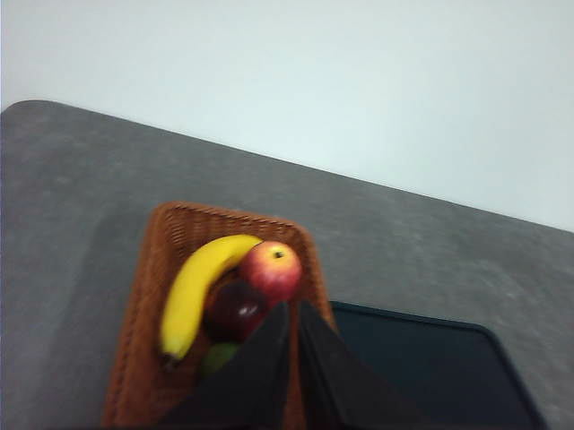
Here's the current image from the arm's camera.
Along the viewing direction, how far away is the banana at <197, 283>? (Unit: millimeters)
410 millimeters
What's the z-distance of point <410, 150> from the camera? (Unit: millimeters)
813 millimeters
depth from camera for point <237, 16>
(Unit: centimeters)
63.2 centimeters
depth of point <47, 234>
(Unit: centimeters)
46.5 centimeters
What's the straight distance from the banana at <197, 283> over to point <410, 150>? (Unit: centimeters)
55.7 centimeters
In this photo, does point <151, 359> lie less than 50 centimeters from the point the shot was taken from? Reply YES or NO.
YES
